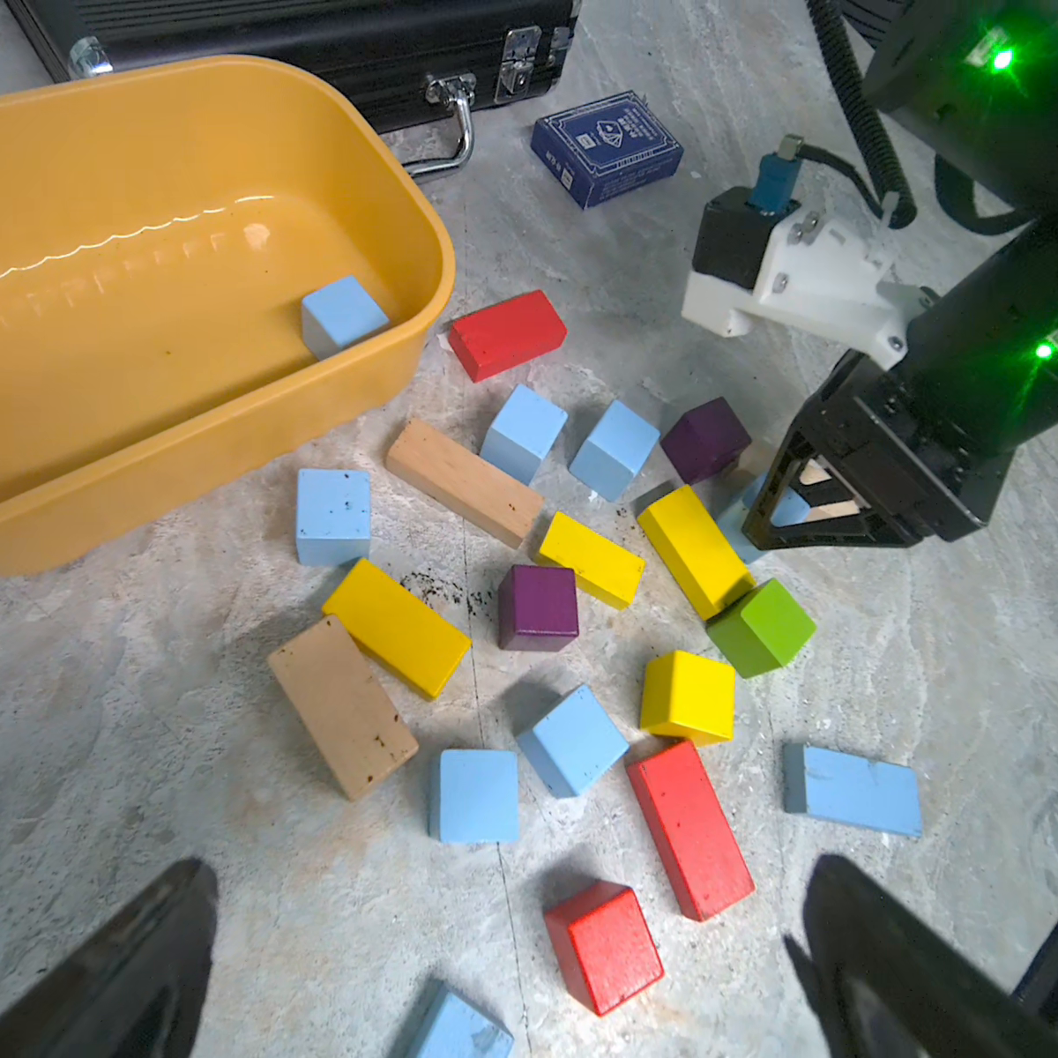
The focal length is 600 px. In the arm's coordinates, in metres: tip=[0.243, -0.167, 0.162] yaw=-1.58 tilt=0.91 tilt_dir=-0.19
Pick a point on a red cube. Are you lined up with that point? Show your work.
Red cube: at (711, 879)
Where the gripper would land if it went straight down: (420, 843)
Error right in the image ≈ 0.118 m
Error up in the image ≈ -0.014 m
Image right, in the arm's axes = (cos(yaw), sin(yaw)) = (cos(-1.58), sin(-1.58)) = (-0.009, -1.000)
Image up, in the arm's axes = (-sin(yaw), cos(yaw)) = (1.000, -0.009)
Move = error right × image right + error up × image up = 0.118 × (-0.009, -1.000) + (-0.014) × (1.000, -0.009) = (-0.015, -0.118) m
Target = tip + move = (0.243, -0.167) + (-0.015, -0.118) = (0.228, -0.285) m
Distance to move = √((-0.015)² + (-0.118)²) = 0.119 m
Lined up (within 0.02 m)? 0.119 ≥ 0.02, so no
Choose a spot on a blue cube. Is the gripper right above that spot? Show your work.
Blue cube: at (529, 424)
Where the gripper would land if it went straight down: (420, 843)
Error right in the image ≈ 0.039 m
Error up in the image ≈ 0.169 m
Image right, in the arm's axes = (cos(yaw), sin(yaw)) = (cos(-1.58), sin(-1.58)) = (-0.009, -1.000)
Image up, in the arm's axes = (-sin(yaw), cos(yaw)) = (1.000, -0.009)
Move = error right × image right + error up × image up = 0.039 × (-0.009, -1.000) + 0.169 × (1.000, -0.009) = (0.169, -0.041) m
Target = tip + move = (0.243, -0.167) + (0.169, -0.041) = (0.412, -0.208) m
Distance to move = √(0.169² + (-0.041)²) = 0.174 m
Lined up (within 0.02 m)? 0.174 ≥ 0.02, so no
